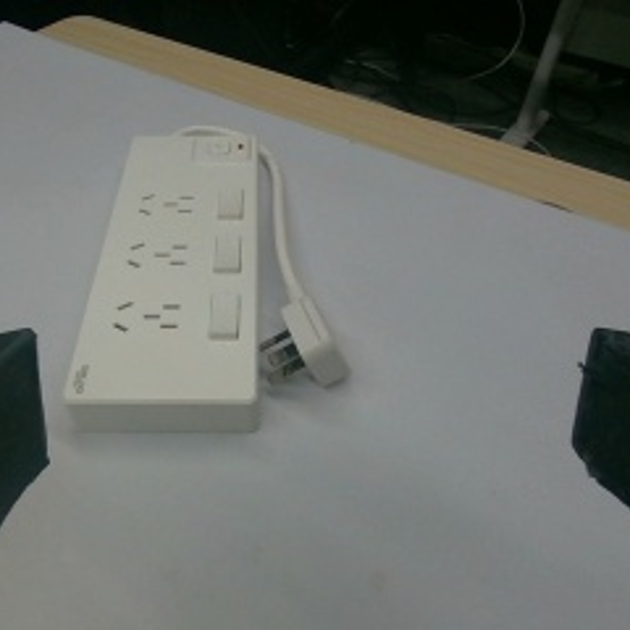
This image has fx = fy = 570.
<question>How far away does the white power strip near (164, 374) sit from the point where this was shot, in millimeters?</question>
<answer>Roughly 256 millimeters.</answer>
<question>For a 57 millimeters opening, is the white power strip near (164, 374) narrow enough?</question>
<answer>Nope</answer>
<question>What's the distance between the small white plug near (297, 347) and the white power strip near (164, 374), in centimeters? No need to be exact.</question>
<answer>Looks like 6 centimeters.</answer>
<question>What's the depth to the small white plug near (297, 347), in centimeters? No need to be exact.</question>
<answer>Maybe 26 centimeters.</answer>
